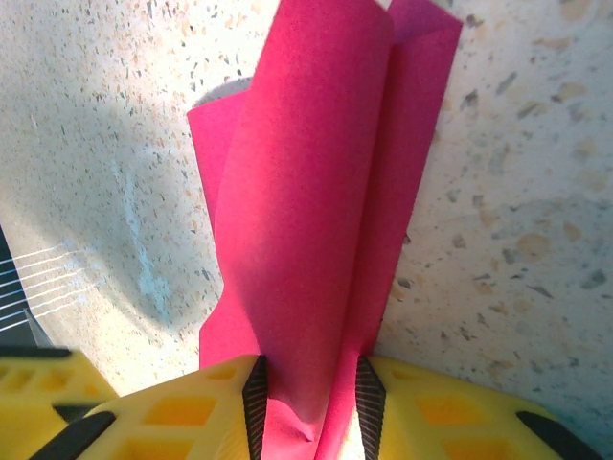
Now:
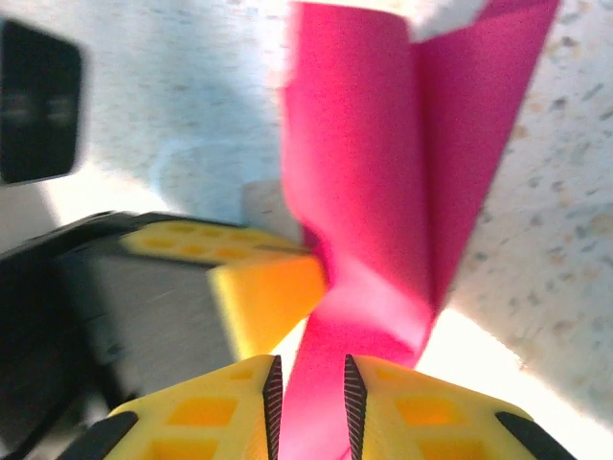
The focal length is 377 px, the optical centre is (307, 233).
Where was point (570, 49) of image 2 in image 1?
[475, 30]
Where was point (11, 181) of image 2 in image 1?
moved
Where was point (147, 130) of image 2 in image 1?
[75, 143]
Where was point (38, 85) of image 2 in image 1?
out of view
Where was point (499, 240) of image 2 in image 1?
[422, 264]
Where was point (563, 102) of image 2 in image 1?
[475, 96]
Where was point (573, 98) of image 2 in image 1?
[485, 91]
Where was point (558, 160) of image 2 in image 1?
[476, 169]
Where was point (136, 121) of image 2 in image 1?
[64, 133]
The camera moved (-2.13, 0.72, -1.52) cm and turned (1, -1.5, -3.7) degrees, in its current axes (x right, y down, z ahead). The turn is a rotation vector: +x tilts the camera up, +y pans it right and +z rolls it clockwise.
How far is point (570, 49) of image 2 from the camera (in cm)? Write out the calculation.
Match in image 1: (475, 30)
Lens distortion: small
With the camera's turn undone = (475, 30) rotated by (-1, 1.5, 3.7) degrees = (498, 48)
Disparity in x = 498 - 570 = -72 px
Pixels from centre = 498 - 307 = 191 px
Depth = (focal length * move right - pixels from centre * move ahead) / disparity = (377 * (-2.13) - 191 * (-1.52)) / (-72) = (-803.01 - (-290.32)) / (-72) = -512.69 / (-72) = 7.1 cm
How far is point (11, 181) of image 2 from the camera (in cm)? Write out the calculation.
Match in image 1: it moved, so can't triangulate
Depth: about 10.4 cm
